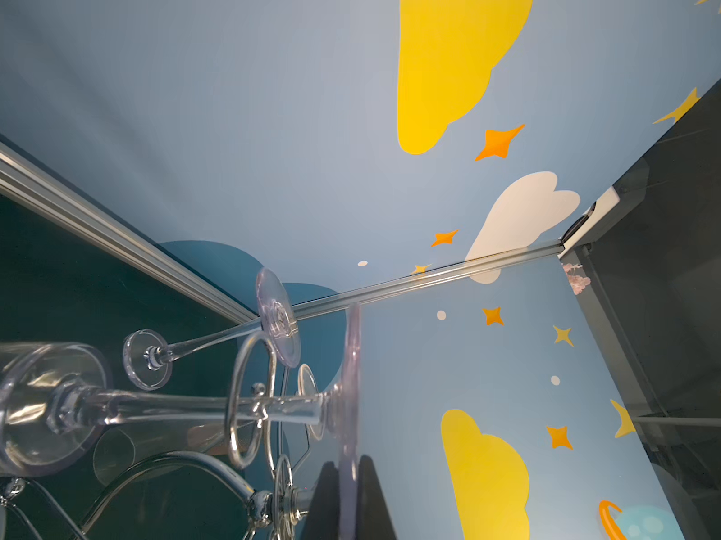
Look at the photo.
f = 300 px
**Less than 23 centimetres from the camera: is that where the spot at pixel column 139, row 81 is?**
No

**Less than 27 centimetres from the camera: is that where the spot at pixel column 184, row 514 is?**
No

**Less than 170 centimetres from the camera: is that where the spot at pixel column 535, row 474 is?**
Yes

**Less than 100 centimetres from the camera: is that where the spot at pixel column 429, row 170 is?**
Yes

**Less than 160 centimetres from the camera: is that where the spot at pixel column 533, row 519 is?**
Yes

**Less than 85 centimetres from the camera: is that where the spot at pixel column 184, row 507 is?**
Yes

